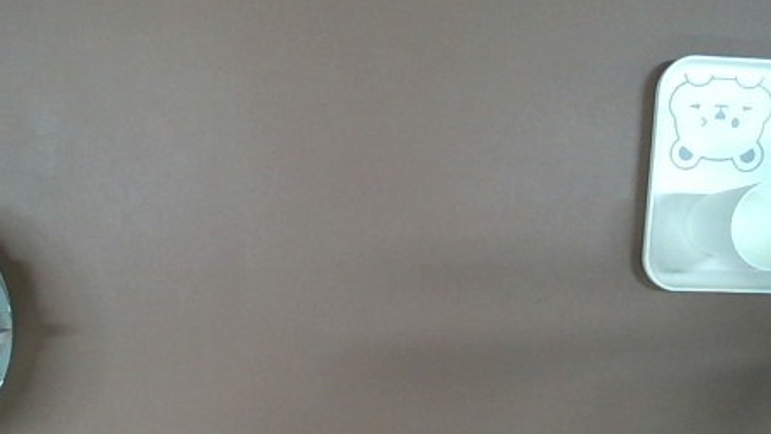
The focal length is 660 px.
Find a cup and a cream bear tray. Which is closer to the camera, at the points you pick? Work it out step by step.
Cup: pixel (765, 225), depth ≈ 55.4 cm
Cream bear tray: pixel (753, 159), depth ≈ 63.4 cm
Comparison: 55.4 < 63.4
Answer: cup
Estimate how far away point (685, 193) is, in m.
0.634
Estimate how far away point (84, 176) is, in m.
0.608
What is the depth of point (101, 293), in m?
0.620
